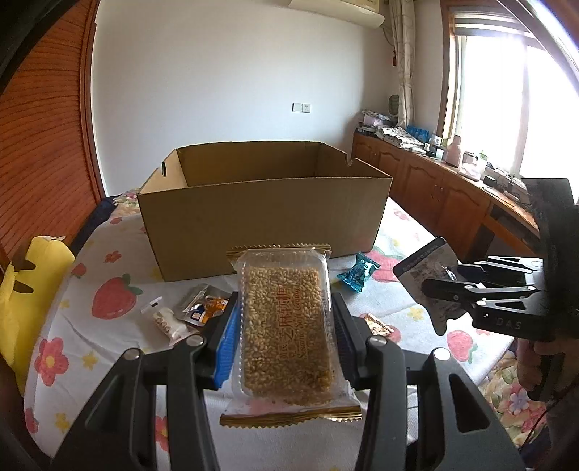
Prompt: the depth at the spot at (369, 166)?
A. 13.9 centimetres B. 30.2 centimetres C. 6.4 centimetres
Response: B.

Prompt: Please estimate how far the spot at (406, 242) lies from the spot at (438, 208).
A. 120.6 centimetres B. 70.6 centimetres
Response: A.

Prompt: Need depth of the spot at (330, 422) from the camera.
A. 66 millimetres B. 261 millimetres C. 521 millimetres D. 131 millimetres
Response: D.

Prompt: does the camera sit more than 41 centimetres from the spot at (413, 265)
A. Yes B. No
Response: B.

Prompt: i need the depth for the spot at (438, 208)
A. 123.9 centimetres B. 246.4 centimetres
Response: A.

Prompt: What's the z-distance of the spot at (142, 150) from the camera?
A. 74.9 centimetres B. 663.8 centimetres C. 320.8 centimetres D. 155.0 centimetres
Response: D.

